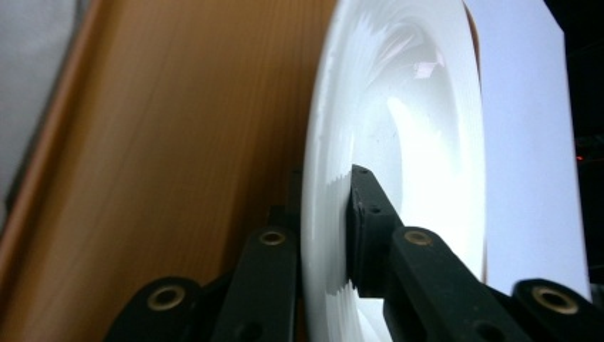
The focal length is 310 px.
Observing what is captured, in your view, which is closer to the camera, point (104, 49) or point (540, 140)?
point (104, 49)

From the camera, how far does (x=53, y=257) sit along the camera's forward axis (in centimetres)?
9.7

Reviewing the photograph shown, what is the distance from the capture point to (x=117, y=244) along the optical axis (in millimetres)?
107

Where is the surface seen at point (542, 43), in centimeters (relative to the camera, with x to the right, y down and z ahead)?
(35.3, -18.7, 45.1)

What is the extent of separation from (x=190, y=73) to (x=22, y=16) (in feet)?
0.174

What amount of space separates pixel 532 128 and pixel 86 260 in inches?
17.99

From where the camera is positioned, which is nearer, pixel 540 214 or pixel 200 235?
pixel 200 235

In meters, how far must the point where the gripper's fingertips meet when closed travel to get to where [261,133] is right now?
0.050

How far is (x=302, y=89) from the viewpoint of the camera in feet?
0.539

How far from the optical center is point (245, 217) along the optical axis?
13.6cm

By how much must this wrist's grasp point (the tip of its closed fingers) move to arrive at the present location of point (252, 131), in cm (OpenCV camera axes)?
(-3.1, -2.5, 3.1)

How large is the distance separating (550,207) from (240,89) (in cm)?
41.4

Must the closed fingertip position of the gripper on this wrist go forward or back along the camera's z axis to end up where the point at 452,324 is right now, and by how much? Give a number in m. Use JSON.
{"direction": "back", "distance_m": 0.064}

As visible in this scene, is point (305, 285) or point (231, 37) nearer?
point (305, 285)

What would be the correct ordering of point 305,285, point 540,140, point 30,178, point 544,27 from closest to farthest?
point 305,285 → point 30,178 → point 540,140 → point 544,27

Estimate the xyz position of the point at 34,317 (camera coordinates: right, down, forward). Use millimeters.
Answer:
(-80, 44, 93)

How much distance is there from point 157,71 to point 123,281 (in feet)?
0.261

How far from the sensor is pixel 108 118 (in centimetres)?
11.1

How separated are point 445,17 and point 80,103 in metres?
0.177

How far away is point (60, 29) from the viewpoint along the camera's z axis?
0.329ft

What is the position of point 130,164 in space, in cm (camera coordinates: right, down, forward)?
(-6.3, -0.2, 11.3)

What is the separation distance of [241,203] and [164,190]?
32 mm

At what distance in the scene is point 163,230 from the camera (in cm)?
11.6

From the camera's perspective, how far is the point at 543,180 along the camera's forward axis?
1.232 ft

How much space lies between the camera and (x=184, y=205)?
0.122 m

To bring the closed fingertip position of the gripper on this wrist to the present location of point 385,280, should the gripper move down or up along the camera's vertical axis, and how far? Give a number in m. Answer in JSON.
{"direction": "down", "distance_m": 0.021}

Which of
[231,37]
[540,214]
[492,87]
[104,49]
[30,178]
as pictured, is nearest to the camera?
[30,178]
